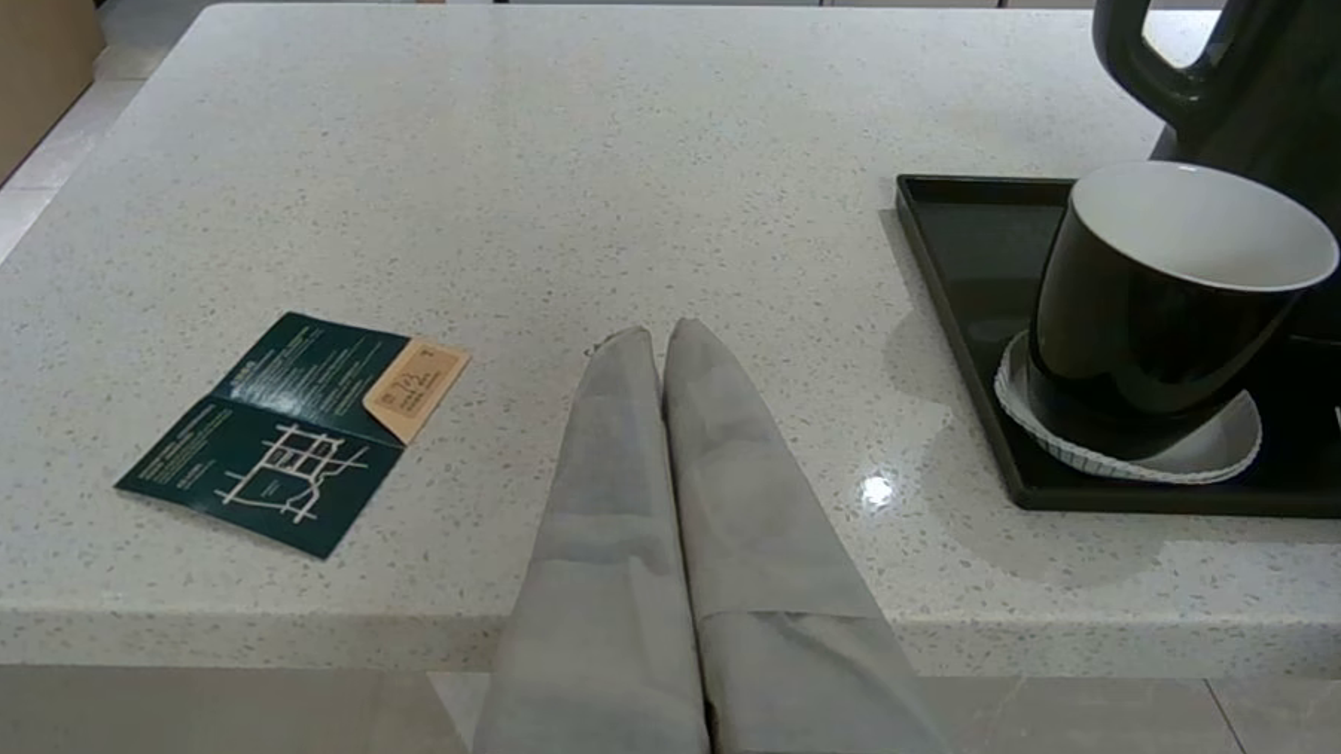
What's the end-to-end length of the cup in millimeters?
Roughly 120 millimetres.
